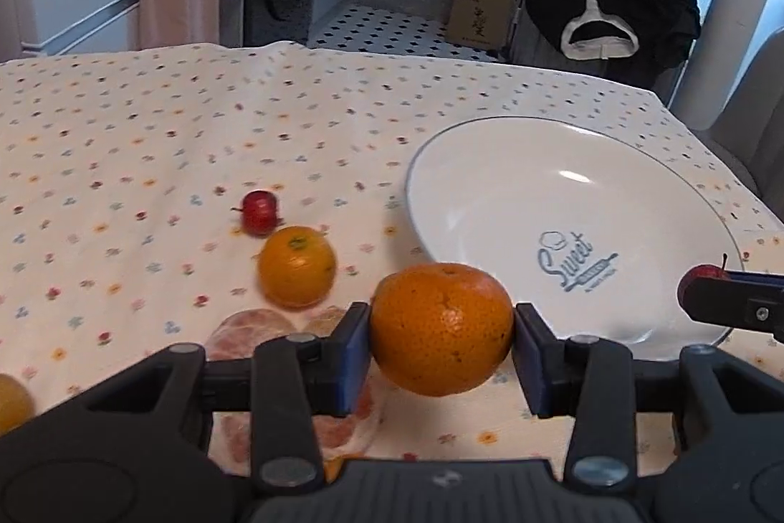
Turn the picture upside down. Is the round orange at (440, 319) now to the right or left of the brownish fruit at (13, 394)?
Left
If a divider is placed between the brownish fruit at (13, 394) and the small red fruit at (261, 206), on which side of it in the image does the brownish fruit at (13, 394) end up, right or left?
Left
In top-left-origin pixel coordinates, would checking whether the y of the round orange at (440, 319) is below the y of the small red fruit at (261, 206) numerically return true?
No
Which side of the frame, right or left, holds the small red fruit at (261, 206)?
Left
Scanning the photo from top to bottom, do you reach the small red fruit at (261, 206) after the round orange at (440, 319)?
No
